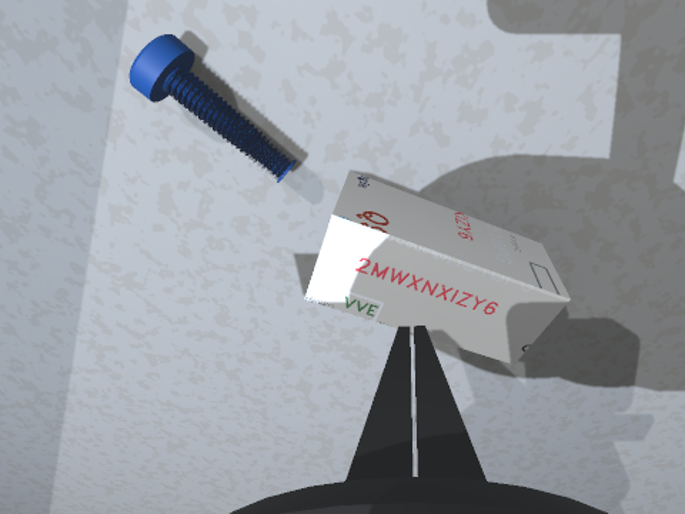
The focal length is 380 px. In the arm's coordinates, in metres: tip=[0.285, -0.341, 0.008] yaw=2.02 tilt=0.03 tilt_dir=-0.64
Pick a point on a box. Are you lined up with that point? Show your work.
Box: at (434, 271)
Going straight down, the gripper lands at: (412, 307)
Offset right in the image ~ 0.007 m
Offset up in the image ~ 0.014 m
Image right, in the arm's axes = (cos(yaw), sin(yaw)) = (cos(2.02), sin(2.02)) = (-0.434, 0.901)
Image up, in the arm's axes = (-sin(yaw), cos(yaw)) = (-0.901, -0.434)
Move = offset right * image right + offset up * image up = 0.007 * (-0.434, 0.901) + 0.014 * (-0.901, -0.434) = (-0.016, 0.000) m
Target = tip + move = (0.285, -0.341) + (-0.016, 0.000) = (0.269, -0.341) m
Length of the move = sqrt((-0.016)**2 + 0.000**2) = 0.016 m
Lined up (within 0.02 m)? 0.016 < 0.02, so yes
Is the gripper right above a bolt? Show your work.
Bolt: at (174, 79)
Going straight down, the gripper lands at: (412, 307)
Offset right in the image ~ -0.067 m
Offset up in the image ~ 0.067 m
Image right, in the arm's axes = (cos(yaw), sin(yaw)) = (cos(2.02), sin(2.02)) = (-0.434, 0.901)
Image up, in the arm's axes = (-sin(yaw), cos(yaw)) = (-0.901, -0.434)
Move = offset right * image right + offset up * image up = -0.067 * (-0.434, 0.901) + 0.067 * (-0.901, -0.434) = (-0.031, -0.089) m
Target = tip + move = (0.285, -0.341) + (-0.031, -0.089) = (0.254, -0.430) m
Length of the move = sqrt((-0.031)**2 + (-0.089)**2) = 0.094 m
Lined up (within 0.02 m)? 0.094 >= 0.02, so no
